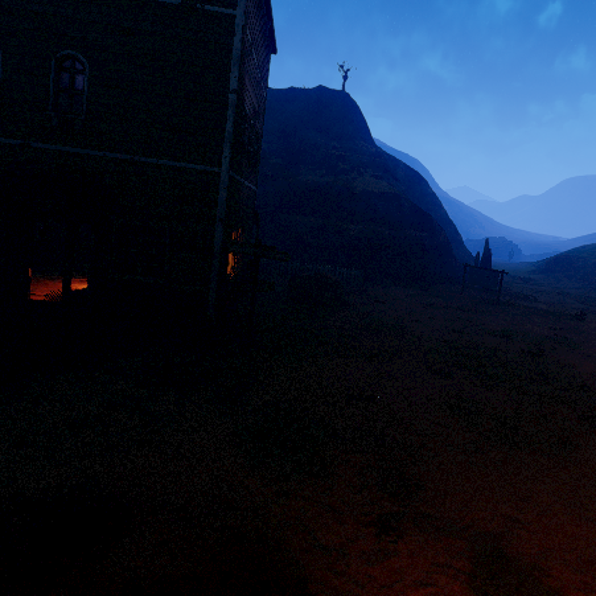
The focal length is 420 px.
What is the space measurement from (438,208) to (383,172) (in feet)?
48.1

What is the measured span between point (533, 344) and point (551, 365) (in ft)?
11.1

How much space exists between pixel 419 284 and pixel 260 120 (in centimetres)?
1696

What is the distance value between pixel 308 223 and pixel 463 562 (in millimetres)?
25974

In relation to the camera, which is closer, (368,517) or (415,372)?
(368,517)

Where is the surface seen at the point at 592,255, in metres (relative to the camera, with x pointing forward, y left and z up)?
(52.67, -39.81, 5.80)

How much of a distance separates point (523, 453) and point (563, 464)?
28.6 inches

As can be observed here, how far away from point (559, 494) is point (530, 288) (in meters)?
35.9

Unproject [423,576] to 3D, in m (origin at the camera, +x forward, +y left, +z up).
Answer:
(5.33, -1.56, -3.36)

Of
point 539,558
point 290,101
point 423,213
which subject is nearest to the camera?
point 539,558

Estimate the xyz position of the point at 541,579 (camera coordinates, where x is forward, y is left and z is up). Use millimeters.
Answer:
(5348, -3092, -3522)

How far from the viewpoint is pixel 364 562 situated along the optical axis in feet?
18.1

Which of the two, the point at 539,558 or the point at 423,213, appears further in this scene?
the point at 423,213

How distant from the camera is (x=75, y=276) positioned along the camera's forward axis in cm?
1581

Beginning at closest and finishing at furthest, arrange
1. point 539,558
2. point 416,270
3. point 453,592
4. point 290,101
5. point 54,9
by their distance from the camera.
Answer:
point 453,592
point 539,558
point 54,9
point 416,270
point 290,101

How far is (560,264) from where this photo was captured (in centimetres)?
5133

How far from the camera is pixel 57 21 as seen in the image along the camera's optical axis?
1063 cm

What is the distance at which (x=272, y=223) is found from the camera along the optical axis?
99.4 ft

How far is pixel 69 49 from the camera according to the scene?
10.7 meters

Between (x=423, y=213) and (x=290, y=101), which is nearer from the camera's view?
(x=423, y=213)

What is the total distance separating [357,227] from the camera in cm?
3064

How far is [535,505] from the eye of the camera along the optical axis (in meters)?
6.79

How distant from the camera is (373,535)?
5938 millimetres
